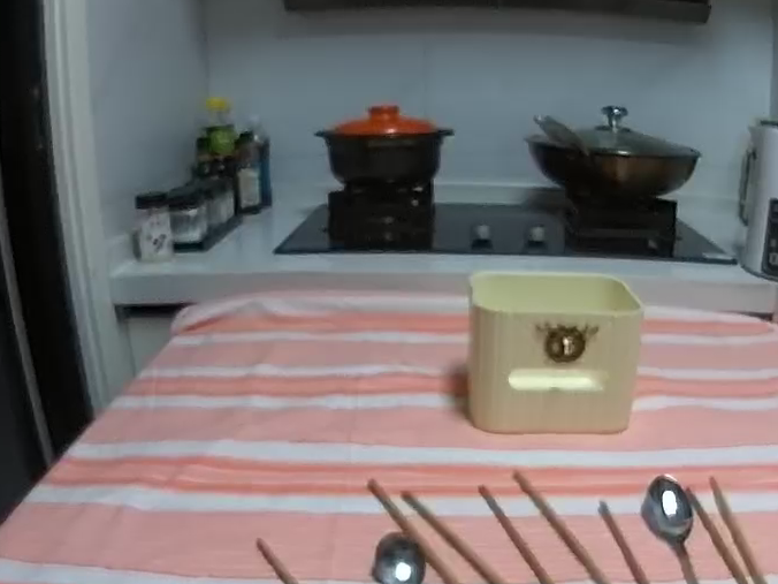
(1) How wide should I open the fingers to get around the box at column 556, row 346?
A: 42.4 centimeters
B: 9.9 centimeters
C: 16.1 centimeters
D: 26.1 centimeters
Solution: C
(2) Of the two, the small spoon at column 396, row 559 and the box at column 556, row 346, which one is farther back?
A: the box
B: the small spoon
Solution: A
